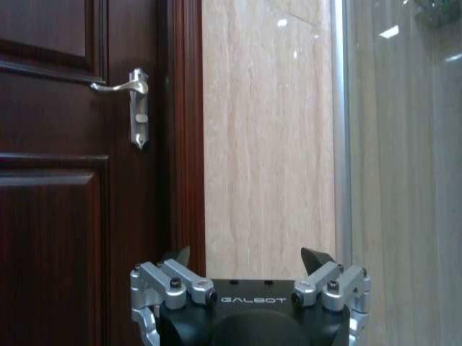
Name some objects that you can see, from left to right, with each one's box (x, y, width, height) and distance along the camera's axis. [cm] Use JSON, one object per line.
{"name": "dark brown wooden door", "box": [0, 0, 170, 346], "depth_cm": 49.7}
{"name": "glass panel", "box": [345, 0, 117, 346], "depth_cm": 108.8}

